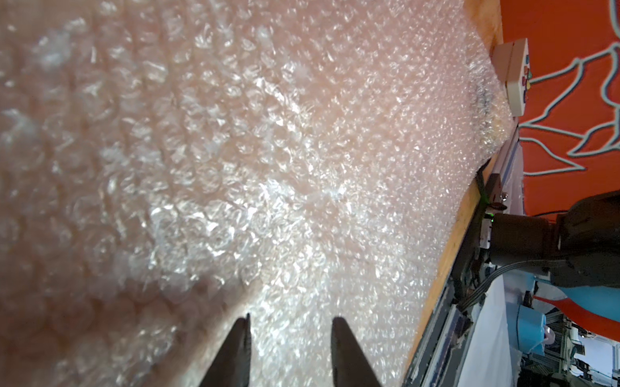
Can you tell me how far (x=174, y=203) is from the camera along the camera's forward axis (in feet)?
0.288

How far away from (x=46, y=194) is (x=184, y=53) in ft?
0.185

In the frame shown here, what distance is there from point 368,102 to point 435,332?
0.228 metres

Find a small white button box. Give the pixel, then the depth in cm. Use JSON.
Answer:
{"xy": [513, 71], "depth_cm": 35.4}

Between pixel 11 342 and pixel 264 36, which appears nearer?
pixel 11 342

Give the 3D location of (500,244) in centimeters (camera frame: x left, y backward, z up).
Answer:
(-22.8, -34.6, -5.7)

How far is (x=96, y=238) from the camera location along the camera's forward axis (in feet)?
0.240

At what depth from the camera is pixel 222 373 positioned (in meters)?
0.070

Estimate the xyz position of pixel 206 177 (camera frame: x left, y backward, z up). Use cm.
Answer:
(3.8, -9.5, 0.6)

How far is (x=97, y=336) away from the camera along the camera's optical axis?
76 mm

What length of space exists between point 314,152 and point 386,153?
2.77 inches

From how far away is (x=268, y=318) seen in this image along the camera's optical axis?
0.401 feet

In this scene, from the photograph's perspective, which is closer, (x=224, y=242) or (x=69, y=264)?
(x=69, y=264)

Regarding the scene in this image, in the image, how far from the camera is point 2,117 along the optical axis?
58 mm

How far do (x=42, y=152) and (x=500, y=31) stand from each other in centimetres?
55.1

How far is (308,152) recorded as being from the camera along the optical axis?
13.2 cm

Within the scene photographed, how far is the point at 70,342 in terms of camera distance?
0.071m

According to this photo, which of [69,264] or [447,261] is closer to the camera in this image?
[69,264]
